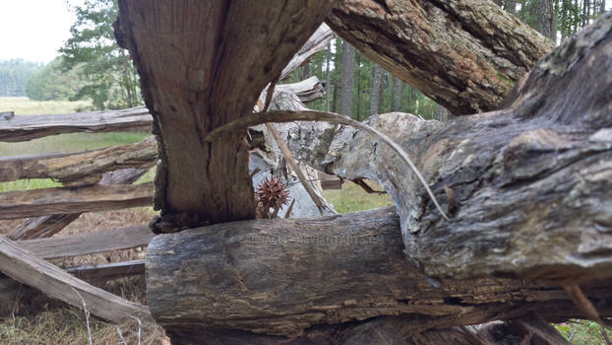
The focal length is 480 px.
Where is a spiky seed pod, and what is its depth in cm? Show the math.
Pixel: (272, 194)
Edges: (260, 207), (282, 181)
Apparent size = √((282 - 260)² + (207 - 181)²) = 34 px
True size ≈ 3.2 cm
Distance = focal length · true size / apparent size = 480 · 3.2 / 34 = 45.2 cm
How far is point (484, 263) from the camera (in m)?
0.281
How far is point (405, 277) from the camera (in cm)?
37.6
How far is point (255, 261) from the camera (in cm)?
39.6
